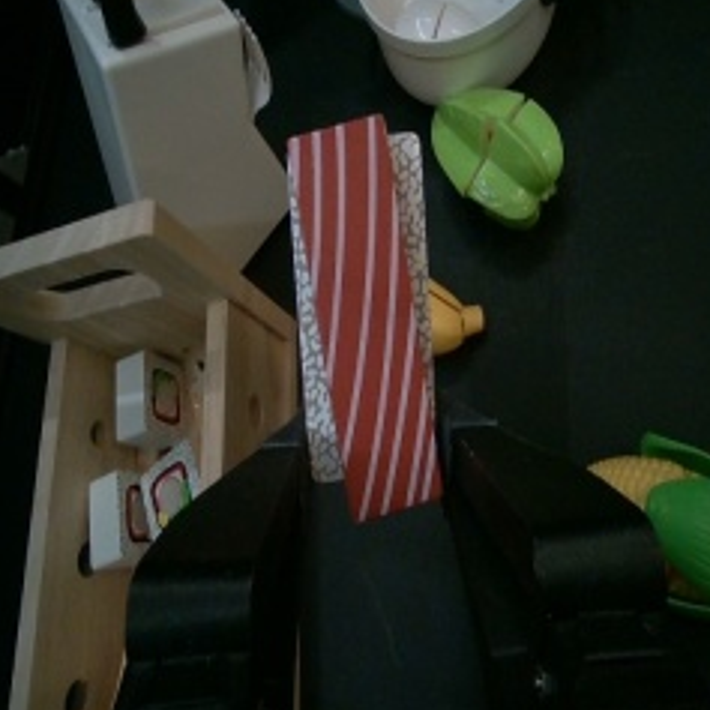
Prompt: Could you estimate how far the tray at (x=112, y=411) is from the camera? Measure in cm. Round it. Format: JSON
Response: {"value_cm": 28}

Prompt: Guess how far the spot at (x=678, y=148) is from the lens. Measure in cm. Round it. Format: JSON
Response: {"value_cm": 24}

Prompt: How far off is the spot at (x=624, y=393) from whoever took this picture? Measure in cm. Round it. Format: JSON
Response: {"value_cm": 23}

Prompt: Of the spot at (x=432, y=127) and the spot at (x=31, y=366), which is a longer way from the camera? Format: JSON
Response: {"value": "spot at (x=31, y=366)"}

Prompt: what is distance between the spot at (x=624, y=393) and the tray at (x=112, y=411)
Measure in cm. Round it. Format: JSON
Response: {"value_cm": 28}

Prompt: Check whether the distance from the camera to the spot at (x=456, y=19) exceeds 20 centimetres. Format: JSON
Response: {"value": true}

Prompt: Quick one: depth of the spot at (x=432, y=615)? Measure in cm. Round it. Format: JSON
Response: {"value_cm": 24}

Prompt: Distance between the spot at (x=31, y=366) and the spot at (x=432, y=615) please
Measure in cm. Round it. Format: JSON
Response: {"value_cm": 34}

